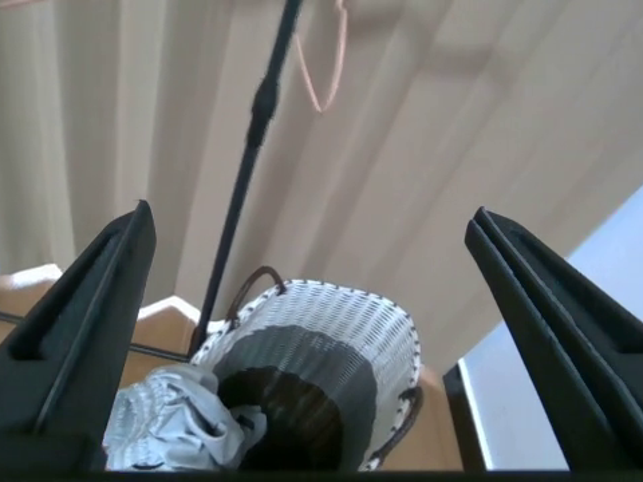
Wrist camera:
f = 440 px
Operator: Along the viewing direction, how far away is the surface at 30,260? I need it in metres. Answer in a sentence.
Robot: Along the camera's viewing axis, the surface at 30,260 is 1.131 m out.
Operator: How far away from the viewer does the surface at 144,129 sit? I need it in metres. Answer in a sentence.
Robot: Seen from the camera, the surface at 144,129 lies at a depth of 0.853 m.
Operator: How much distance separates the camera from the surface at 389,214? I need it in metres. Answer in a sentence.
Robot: The surface at 389,214 sits 1.021 m from the camera.
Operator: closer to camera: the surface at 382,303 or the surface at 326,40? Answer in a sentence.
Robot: Of the surface at 382,303 and the surface at 326,40, the camera is closer to the surface at 326,40.
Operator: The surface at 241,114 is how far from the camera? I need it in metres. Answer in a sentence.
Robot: The z-distance from the camera to the surface at 241,114 is 0.856 m.
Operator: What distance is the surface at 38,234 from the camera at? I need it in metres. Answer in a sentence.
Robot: The image puts the surface at 38,234 at a depth of 1.085 m.
